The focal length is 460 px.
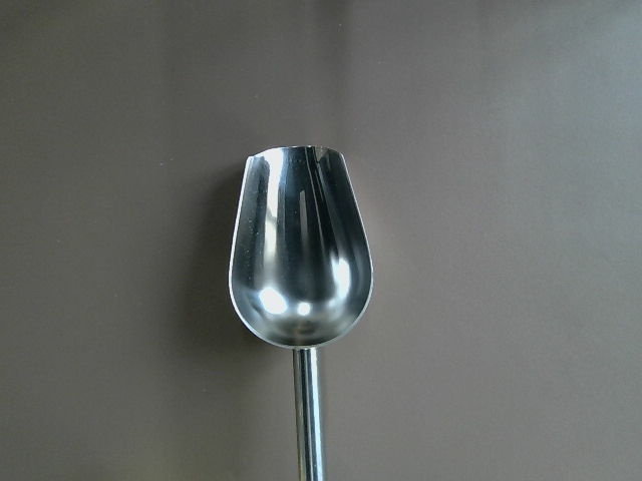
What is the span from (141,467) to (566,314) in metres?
0.342

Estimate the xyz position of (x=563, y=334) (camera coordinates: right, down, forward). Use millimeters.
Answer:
(180, 71, 346)

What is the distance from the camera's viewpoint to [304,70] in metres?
0.351

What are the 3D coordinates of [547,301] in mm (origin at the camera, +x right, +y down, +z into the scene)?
(168, 47, 347)

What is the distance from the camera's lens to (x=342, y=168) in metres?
0.330

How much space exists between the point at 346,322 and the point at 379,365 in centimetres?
6.2

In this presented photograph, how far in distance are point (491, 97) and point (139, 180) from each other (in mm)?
273

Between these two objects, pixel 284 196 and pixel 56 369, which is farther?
pixel 56 369

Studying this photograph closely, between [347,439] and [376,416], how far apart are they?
2.8 cm

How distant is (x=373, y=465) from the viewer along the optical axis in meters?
0.350

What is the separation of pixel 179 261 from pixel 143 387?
100 millimetres

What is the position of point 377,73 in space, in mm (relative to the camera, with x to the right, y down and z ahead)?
(42, -125, 349)

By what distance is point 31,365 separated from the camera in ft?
1.171

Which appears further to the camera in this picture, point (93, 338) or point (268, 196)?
point (93, 338)

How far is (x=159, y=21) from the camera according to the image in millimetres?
354

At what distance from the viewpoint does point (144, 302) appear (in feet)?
1.163

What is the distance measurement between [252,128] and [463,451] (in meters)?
0.291

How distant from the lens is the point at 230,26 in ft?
1.156

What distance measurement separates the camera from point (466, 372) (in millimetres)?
348

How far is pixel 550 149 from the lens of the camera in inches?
13.65
